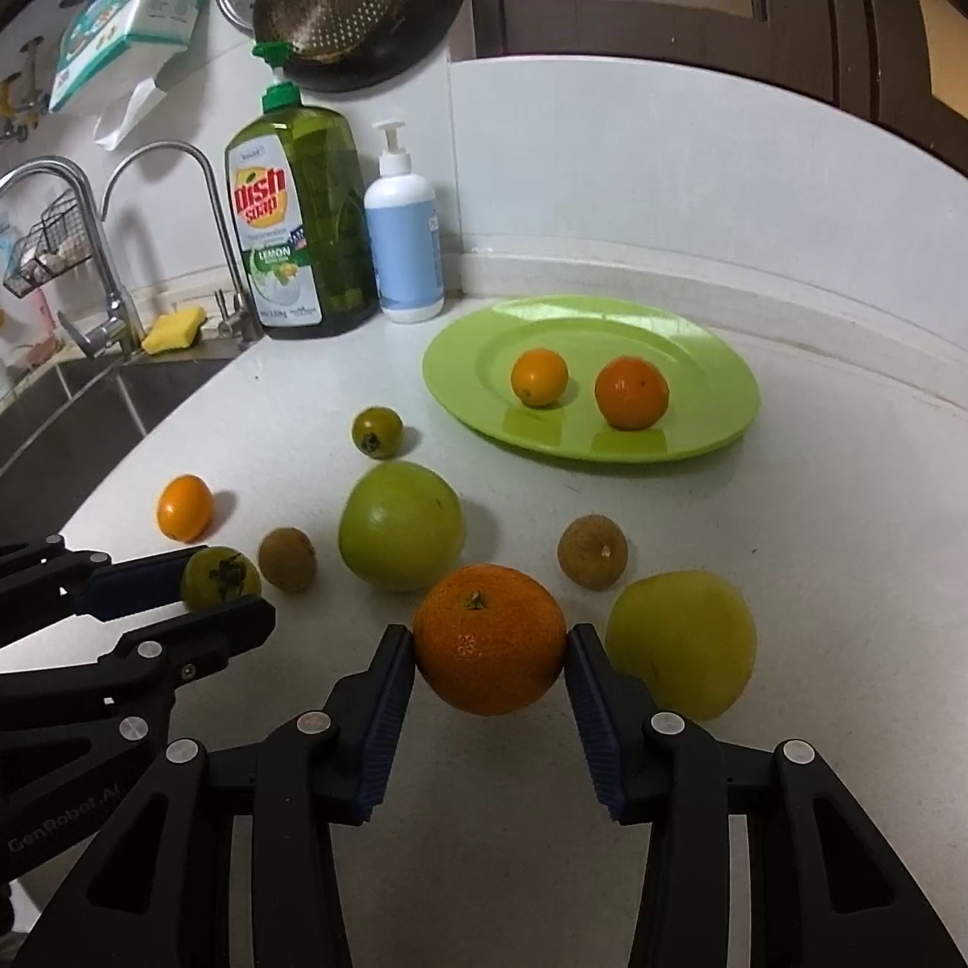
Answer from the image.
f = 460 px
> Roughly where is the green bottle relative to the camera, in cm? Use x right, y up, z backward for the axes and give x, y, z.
(-15.2, 26.3, -26.5)
